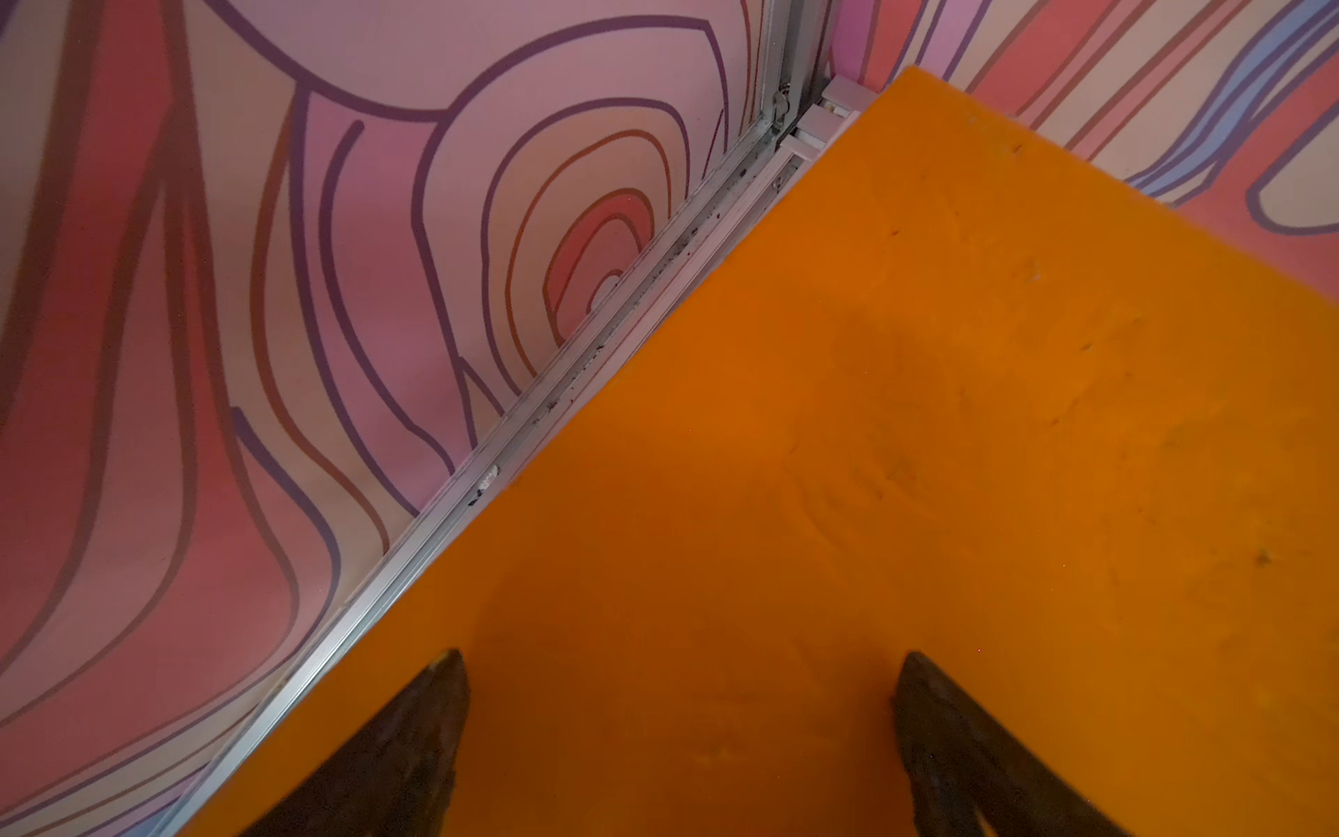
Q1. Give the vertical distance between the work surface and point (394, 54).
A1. About 2.1 cm

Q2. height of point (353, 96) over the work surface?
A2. About 1.9 cm

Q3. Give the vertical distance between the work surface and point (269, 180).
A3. About 1.6 cm

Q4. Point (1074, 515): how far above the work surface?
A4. About 0.0 cm

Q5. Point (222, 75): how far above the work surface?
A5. About 3.8 cm

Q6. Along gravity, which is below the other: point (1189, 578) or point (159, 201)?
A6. Point (1189, 578)

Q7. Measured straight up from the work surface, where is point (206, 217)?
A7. About 1.8 cm

